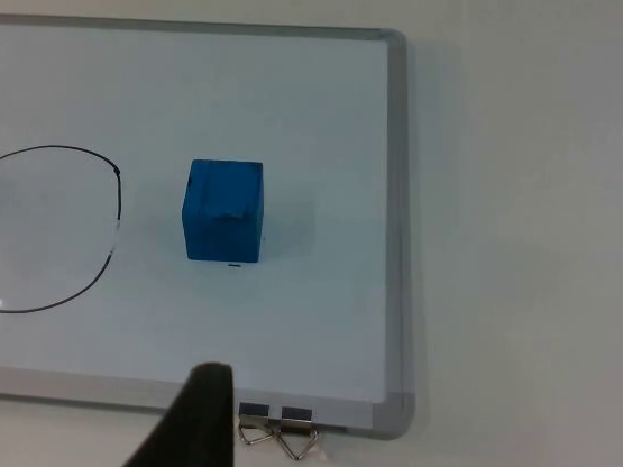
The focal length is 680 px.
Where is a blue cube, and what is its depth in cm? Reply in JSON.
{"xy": [223, 210], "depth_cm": 44.2}
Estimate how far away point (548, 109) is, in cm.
57.6
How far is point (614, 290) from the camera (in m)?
0.459
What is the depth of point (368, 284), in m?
0.463
